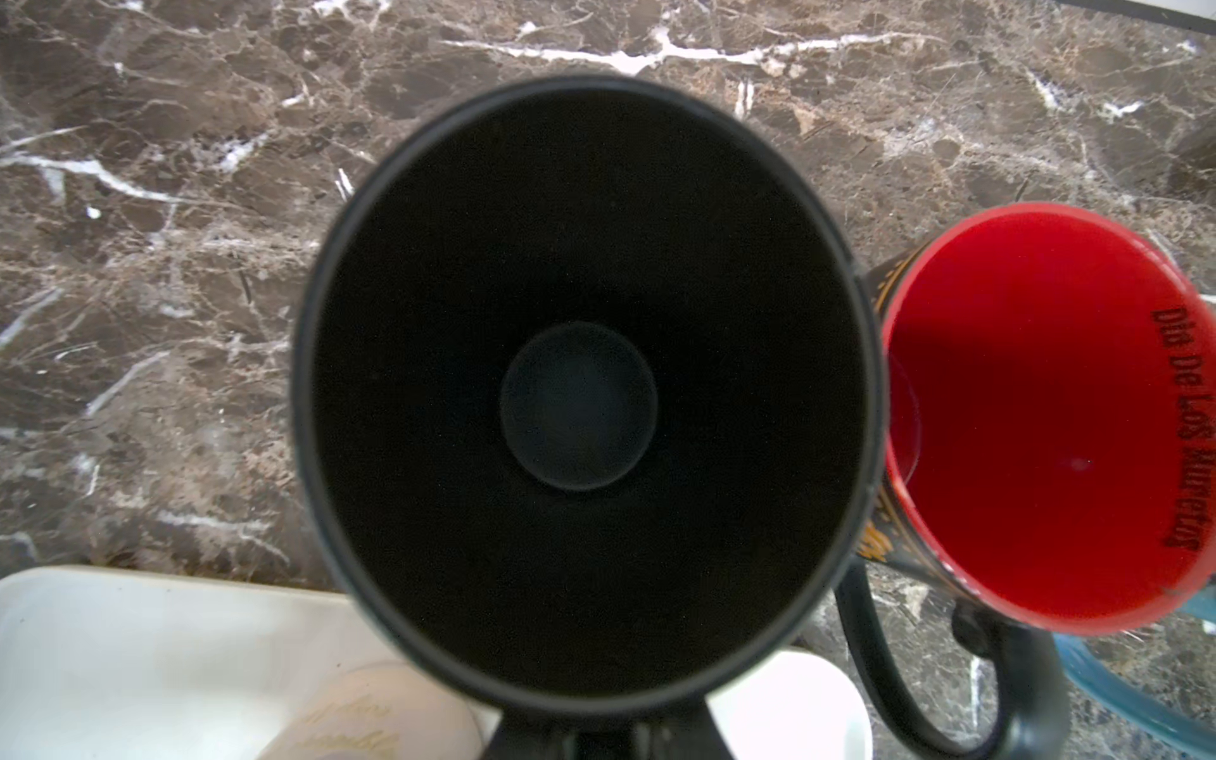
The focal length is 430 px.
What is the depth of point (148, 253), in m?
0.203
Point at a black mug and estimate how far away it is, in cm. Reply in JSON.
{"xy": [589, 378], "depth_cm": 15.8}
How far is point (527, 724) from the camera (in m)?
0.060
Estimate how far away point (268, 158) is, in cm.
21.3
